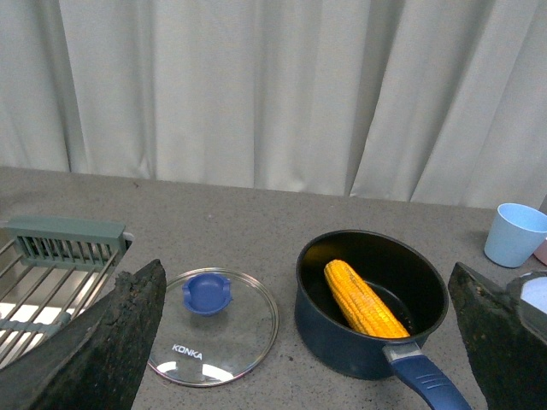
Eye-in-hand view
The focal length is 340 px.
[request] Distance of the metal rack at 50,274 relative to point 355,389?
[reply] 524 mm
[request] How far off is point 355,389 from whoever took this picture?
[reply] 365 mm
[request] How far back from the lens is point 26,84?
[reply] 615 mm
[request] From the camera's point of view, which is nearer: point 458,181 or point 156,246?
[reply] point 156,246
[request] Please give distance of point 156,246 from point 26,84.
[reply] 396 mm
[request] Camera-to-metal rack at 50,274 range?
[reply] 580 mm
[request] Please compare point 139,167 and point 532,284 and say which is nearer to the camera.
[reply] point 532,284
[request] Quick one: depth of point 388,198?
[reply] 711 mm
